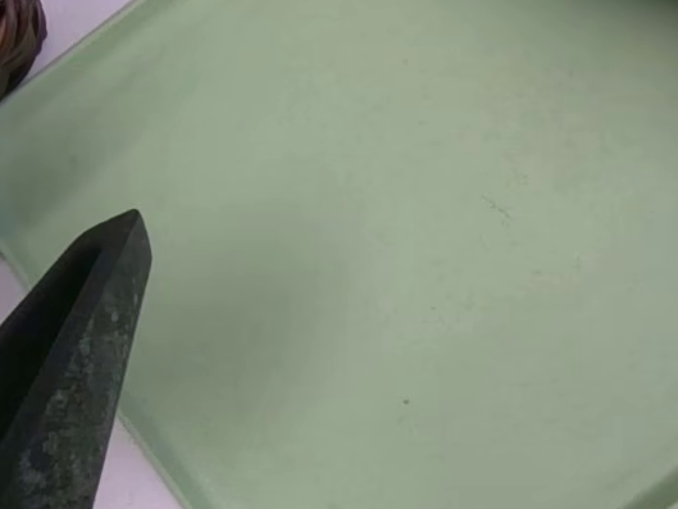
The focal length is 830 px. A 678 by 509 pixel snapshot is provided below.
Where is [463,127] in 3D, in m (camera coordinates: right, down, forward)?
(0.047, -0.048, 0.311)

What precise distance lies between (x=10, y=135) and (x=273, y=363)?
0.439 ft

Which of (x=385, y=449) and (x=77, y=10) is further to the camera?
(x=77, y=10)

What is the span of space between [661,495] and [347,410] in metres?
0.12

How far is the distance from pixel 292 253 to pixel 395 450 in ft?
0.28

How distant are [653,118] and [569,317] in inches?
3.16

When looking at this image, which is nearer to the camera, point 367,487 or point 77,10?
point 367,487

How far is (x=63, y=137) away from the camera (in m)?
0.33

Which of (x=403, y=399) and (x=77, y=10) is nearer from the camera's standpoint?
(x=403, y=399)

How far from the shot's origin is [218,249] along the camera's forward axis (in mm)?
322

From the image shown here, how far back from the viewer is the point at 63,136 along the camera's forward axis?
0.33m

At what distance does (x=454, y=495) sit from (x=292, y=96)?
163 mm

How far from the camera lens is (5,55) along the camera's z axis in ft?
0.78

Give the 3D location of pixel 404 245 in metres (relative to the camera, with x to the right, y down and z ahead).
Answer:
(0.025, -0.003, 0.312)

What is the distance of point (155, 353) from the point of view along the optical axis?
1.065ft

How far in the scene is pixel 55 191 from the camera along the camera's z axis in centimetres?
32.9

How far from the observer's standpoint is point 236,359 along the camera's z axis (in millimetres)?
320

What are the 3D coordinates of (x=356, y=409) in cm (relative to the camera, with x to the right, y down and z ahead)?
(0.7, 5.9, 31.3)

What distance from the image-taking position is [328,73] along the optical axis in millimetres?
318

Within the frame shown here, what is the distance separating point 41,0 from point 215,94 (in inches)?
3.16

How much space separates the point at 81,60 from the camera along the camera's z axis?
1.069 ft
